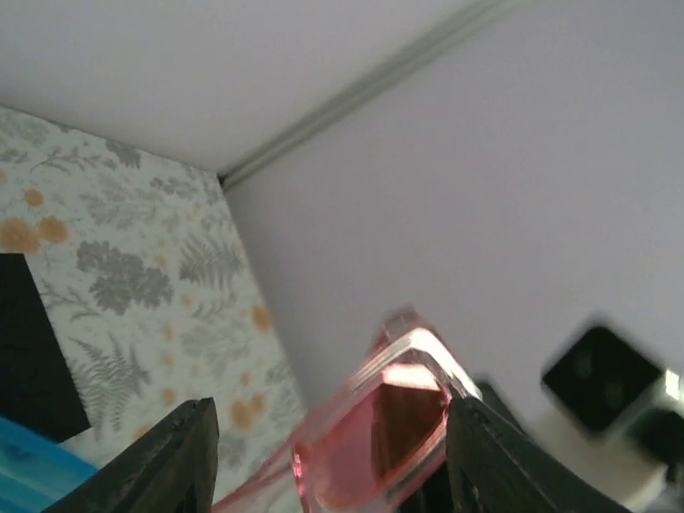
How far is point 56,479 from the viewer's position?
325 millimetres

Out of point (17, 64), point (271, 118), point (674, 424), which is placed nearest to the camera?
point (674, 424)

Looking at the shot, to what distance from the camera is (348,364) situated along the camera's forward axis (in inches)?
28.96

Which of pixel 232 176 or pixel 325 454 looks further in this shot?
pixel 232 176

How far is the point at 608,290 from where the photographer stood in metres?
0.61

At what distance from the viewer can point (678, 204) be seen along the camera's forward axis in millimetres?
584

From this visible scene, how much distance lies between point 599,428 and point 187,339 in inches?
18.66

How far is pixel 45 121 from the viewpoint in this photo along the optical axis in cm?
51.8

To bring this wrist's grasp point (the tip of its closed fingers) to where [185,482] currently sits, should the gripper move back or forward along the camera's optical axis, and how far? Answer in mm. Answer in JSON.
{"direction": "back", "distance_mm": 20}

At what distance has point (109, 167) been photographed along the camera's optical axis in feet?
1.89

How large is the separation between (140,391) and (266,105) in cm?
44.1

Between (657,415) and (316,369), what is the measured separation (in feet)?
2.00

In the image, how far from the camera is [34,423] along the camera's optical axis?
0.33m

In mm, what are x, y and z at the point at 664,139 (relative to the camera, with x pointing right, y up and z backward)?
(404, 147, -593)

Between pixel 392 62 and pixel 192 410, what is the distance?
2.368 ft

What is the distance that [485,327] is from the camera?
2.178 feet

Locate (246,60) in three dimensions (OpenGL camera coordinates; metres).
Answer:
(-0.122, 0.250, -0.582)

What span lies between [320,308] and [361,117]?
12.59 inches

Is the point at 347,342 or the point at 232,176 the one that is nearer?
the point at 347,342

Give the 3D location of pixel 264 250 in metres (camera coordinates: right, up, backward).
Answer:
(-0.137, 0.010, -0.811)

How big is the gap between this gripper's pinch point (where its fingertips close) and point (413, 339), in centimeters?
5.8

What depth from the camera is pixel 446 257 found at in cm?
69.0

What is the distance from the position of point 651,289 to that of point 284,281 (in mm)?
525

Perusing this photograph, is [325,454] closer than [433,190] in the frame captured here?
Yes

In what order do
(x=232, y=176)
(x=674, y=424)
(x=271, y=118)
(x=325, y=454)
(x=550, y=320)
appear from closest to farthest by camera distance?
1. (x=325, y=454)
2. (x=674, y=424)
3. (x=550, y=320)
4. (x=271, y=118)
5. (x=232, y=176)

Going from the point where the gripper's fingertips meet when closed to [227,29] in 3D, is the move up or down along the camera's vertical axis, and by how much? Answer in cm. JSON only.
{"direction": "up", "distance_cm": 29.4}

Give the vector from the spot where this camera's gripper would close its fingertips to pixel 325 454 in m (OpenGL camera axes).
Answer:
(-0.003, -0.025, -0.043)
